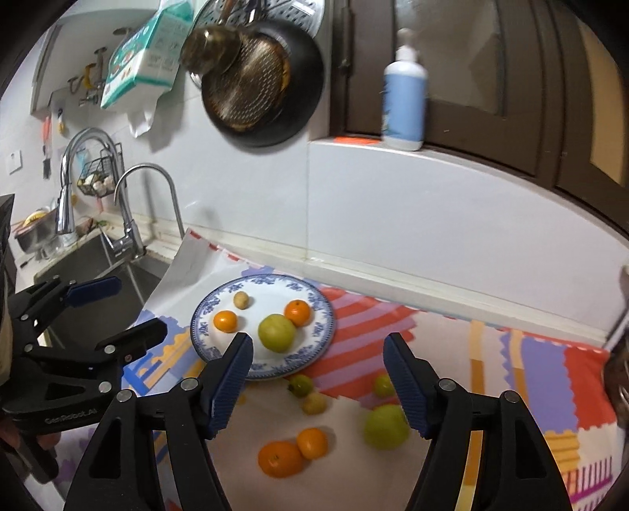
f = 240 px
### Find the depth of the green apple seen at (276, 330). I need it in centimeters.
approximately 29.3 centimetres

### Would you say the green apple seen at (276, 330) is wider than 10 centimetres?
no

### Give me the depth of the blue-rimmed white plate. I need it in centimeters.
approximately 41.5 centimetres

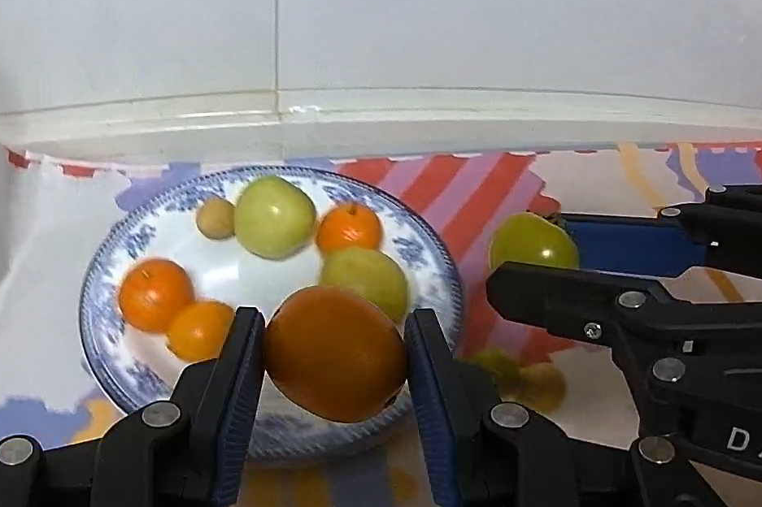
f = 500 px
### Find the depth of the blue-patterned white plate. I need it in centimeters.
approximately 22.9 centimetres

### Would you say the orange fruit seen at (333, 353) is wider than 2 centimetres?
yes

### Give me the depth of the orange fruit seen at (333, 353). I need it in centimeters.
approximately 10.4 centimetres

